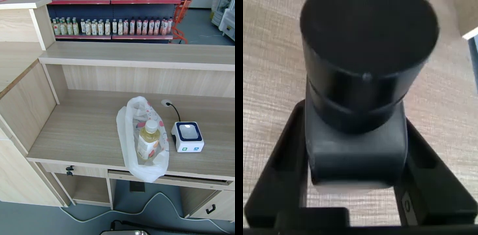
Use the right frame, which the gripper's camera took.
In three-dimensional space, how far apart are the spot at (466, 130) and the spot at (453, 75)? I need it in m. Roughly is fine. 0.07m
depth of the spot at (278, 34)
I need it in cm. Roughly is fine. 17cm
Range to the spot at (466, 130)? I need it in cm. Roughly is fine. 29cm
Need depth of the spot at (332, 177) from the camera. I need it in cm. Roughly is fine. 8cm
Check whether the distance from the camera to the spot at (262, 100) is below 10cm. no
